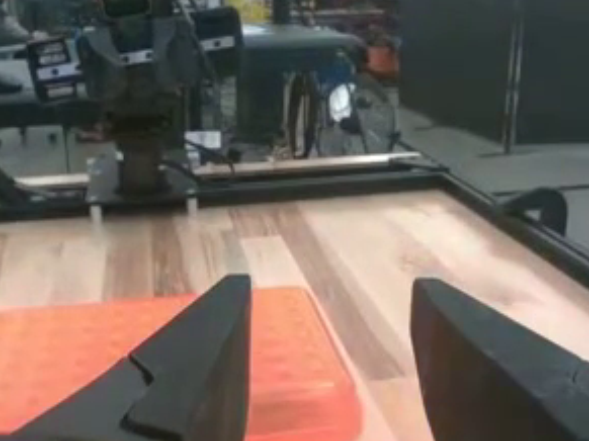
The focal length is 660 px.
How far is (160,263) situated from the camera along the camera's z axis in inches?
24.26

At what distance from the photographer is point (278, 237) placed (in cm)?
68.3

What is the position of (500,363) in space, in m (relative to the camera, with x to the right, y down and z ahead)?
(0.023, 0.016, 0.076)

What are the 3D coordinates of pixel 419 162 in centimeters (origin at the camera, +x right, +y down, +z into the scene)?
(16.3, -7.6, 86.7)

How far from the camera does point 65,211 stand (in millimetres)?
736

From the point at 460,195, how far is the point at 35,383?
580mm

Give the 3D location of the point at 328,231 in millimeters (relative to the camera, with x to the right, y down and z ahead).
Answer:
(35, 11, 696)

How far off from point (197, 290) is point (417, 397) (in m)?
0.220

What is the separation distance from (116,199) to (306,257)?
0.239m

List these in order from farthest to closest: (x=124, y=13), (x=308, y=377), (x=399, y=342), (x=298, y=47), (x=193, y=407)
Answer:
(x=298, y=47), (x=124, y=13), (x=399, y=342), (x=308, y=377), (x=193, y=407)

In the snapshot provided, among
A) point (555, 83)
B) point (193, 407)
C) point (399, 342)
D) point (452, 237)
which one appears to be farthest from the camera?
point (555, 83)

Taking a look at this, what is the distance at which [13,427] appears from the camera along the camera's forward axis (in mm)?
293

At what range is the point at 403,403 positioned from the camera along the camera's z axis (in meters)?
0.422

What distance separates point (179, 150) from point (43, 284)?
25.9 cm

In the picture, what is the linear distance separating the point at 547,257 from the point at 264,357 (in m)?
0.376

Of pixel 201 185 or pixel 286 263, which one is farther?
pixel 201 185

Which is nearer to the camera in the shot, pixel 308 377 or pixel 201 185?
pixel 308 377

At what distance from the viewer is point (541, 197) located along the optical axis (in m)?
0.696

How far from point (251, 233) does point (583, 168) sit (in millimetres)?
3663

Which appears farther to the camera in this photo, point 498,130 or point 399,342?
point 498,130

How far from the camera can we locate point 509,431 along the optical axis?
74mm

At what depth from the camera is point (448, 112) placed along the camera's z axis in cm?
473.6

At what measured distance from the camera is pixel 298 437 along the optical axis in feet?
1.061
